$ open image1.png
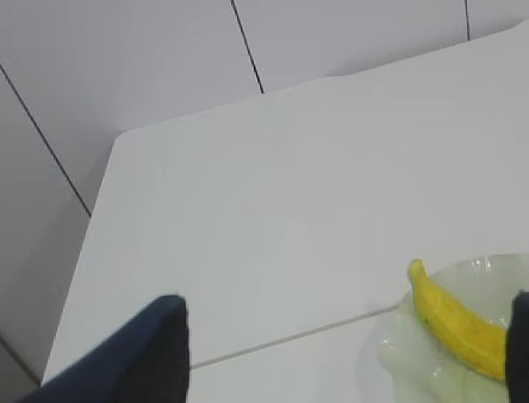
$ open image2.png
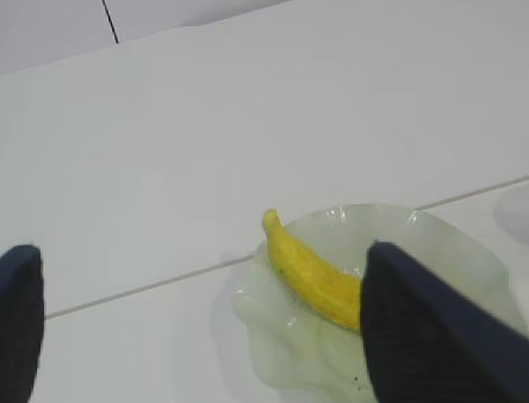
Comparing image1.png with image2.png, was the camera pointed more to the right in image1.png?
no
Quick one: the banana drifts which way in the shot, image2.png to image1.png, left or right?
right
